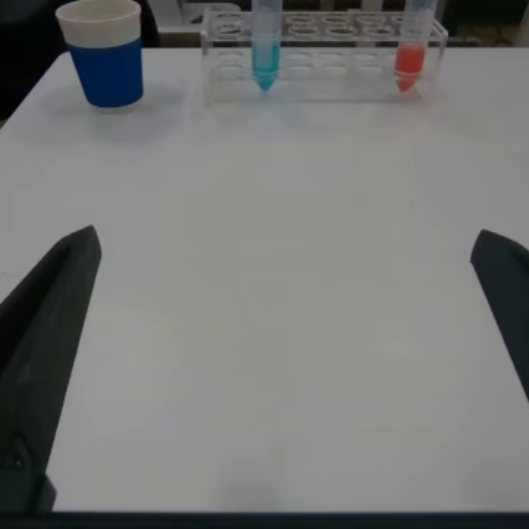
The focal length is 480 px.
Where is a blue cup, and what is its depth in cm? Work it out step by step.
Pixel: (99, 22)
Edge pixels: (72, 56), (140, 54)
Span in pixels = √((140 - 72)² + (56 - 54)²) = 68 px
Physical span ≈ 6.2 cm
Distance = focal length · physical span / span in pixels = 480 · 6.2 / 68 = 43.8 cm
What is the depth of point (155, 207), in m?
0.368
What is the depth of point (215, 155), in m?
0.424
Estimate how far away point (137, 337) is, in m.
0.279
